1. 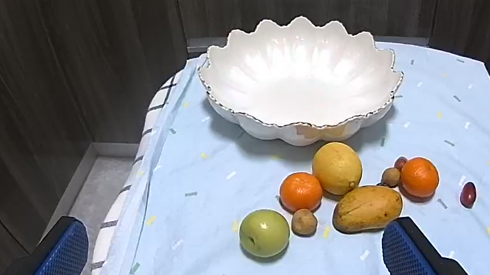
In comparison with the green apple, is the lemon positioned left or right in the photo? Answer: right
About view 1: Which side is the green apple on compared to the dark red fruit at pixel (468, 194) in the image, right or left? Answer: left
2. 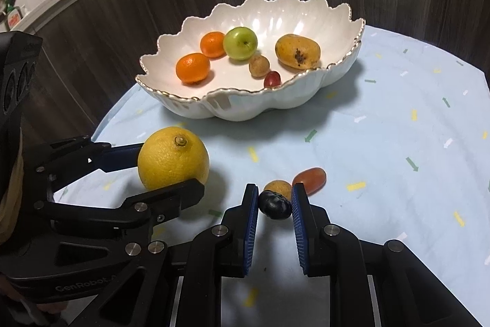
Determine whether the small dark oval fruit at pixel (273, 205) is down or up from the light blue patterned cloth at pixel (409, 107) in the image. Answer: down
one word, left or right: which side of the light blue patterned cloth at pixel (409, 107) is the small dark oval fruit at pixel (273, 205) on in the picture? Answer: left
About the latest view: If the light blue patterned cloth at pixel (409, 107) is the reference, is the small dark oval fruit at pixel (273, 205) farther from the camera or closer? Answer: closer
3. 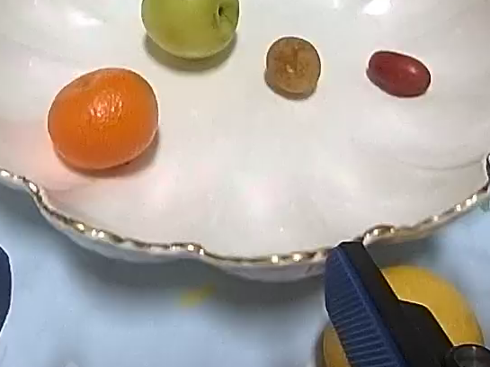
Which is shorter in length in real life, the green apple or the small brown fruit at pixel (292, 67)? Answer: the small brown fruit
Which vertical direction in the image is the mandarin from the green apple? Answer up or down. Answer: down
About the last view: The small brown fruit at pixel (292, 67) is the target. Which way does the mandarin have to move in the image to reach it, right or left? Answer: right
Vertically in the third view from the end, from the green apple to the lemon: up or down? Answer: up
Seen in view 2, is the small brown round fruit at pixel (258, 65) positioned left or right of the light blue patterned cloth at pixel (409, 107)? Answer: left
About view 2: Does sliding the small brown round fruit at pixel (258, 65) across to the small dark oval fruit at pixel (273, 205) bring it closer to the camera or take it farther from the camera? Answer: closer
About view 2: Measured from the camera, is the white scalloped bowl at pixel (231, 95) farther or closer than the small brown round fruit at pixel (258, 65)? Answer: closer
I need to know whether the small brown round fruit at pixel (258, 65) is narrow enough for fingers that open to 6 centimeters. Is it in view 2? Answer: yes
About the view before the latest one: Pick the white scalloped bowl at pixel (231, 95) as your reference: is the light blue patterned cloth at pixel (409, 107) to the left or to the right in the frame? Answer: right
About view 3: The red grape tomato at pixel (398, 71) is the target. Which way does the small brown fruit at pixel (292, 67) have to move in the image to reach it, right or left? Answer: right
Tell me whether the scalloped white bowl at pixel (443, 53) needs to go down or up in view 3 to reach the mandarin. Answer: down
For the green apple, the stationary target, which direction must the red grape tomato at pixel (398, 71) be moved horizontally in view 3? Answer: left
